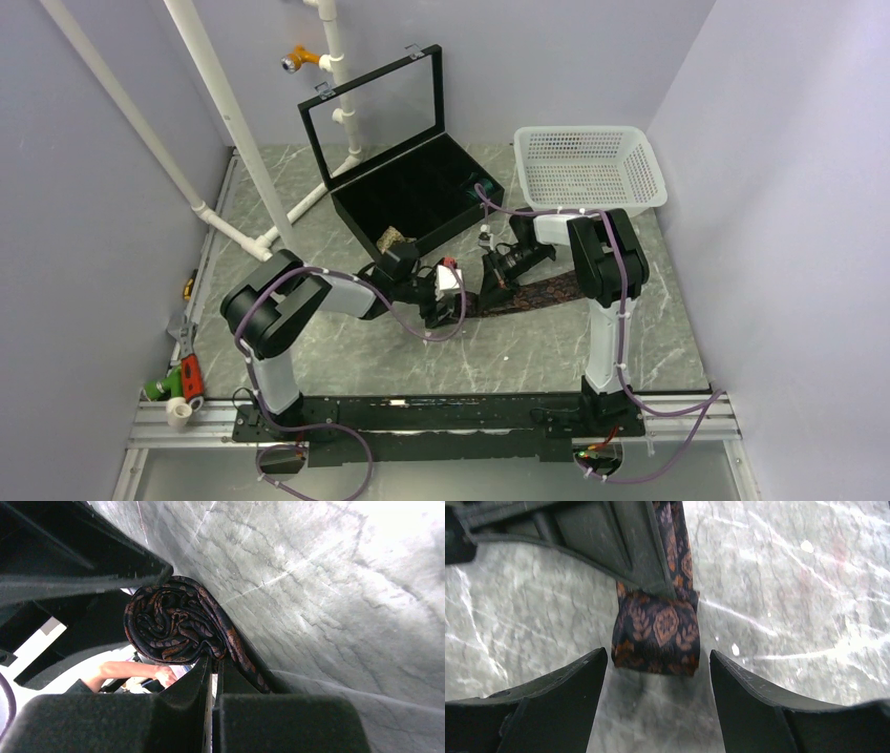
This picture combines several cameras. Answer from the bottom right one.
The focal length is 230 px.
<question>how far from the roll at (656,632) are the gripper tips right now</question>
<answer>1.9 cm in a straight line.</answer>
